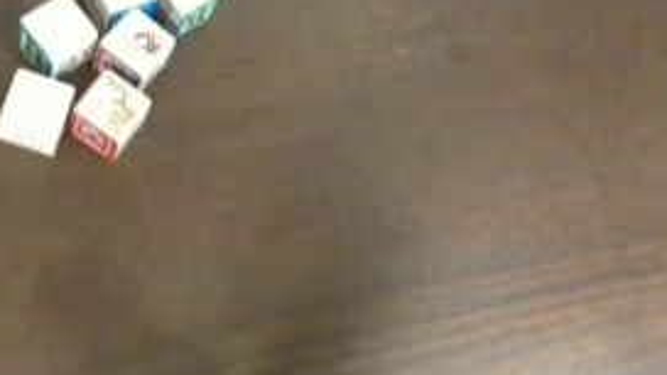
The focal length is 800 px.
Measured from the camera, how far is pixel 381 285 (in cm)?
46.2

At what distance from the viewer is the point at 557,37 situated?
0.57 meters

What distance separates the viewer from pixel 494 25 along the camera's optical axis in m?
0.56

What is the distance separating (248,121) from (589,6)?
27.4 centimetres

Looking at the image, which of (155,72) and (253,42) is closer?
(155,72)

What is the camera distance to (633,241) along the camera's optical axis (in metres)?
0.54

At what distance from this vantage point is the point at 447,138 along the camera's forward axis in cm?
51.3

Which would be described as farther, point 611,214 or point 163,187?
point 611,214

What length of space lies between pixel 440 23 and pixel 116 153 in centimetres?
24.0

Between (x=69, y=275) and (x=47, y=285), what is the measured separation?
1.2cm

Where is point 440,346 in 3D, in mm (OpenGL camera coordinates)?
(57, -90, -464)

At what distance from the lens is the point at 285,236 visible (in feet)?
1.47

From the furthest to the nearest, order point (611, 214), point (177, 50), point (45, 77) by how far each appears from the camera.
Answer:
point (611, 214), point (177, 50), point (45, 77)

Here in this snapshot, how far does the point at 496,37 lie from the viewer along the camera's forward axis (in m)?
0.56

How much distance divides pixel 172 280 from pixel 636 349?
287 mm

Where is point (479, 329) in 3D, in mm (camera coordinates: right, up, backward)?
(80, -82, -478)

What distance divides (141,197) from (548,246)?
25.1 cm

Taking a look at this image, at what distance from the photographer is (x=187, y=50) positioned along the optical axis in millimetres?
461

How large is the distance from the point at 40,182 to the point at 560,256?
0.31m

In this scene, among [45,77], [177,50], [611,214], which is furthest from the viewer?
[611,214]

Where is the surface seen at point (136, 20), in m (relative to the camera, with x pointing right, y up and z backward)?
(-0.106, 0.090, -0.419)

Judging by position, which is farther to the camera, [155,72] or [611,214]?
[611,214]

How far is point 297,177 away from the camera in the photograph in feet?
1.52
